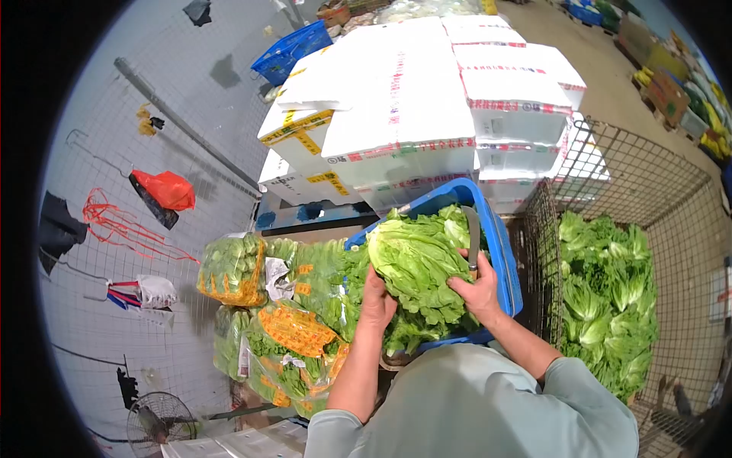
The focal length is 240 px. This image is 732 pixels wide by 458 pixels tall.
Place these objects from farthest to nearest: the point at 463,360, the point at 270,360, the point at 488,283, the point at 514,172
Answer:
the point at 270,360 > the point at 514,172 > the point at 488,283 > the point at 463,360

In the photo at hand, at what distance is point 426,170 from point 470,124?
0.21m

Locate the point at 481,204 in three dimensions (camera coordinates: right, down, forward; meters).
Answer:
(0.231, -0.113, 0.620)

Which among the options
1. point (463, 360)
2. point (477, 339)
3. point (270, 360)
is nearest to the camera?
point (463, 360)

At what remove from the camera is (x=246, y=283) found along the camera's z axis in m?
1.06

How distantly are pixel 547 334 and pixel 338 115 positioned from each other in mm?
1161

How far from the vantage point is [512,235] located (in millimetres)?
1413

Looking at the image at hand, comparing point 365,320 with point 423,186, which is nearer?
point 365,320

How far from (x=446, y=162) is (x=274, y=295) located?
3.644ft

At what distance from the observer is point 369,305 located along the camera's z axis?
395 millimetres

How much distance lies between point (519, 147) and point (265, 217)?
2.03 m

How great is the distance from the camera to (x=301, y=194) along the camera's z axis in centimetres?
160.8

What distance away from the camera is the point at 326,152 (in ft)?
2.18

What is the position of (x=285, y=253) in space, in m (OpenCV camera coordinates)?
(-0.676, 0.046, 1.297)

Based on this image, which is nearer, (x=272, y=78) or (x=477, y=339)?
(x=477, y=339)

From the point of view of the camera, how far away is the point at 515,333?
1.189ft

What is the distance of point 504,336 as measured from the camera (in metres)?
0.37

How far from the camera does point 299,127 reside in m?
0.82

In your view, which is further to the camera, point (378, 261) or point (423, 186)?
point (423, 186)

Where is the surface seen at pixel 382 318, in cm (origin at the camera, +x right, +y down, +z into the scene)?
(-2.9, 13.5, 41.6)

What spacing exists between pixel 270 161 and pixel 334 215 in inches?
24.22

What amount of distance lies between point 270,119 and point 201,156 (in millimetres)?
951

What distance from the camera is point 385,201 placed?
37.36 inches
